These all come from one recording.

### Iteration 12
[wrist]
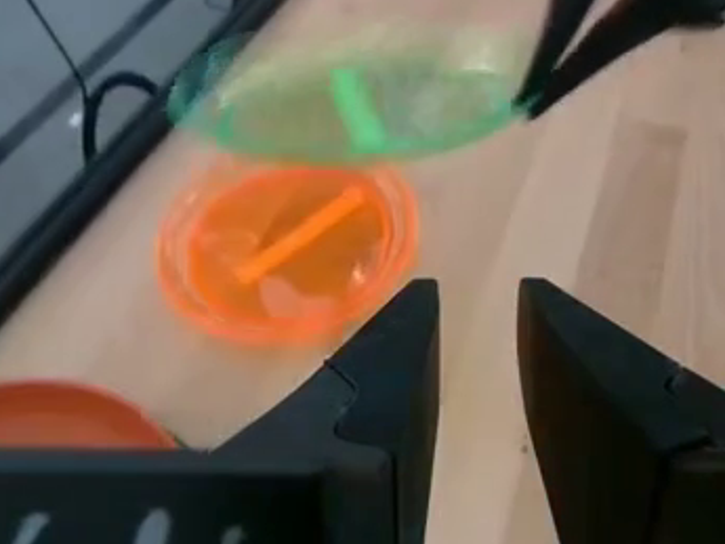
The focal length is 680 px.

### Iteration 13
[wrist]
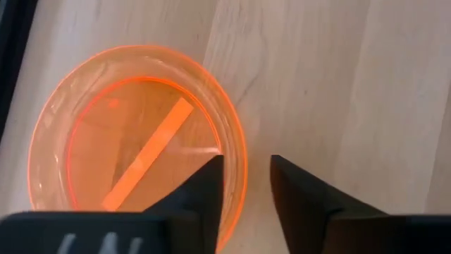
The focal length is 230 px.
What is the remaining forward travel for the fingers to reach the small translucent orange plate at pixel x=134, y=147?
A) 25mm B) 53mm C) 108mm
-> B)
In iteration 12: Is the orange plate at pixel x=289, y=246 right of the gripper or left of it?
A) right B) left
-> B)
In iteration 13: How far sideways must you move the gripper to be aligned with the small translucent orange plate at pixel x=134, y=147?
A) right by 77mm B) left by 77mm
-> B)
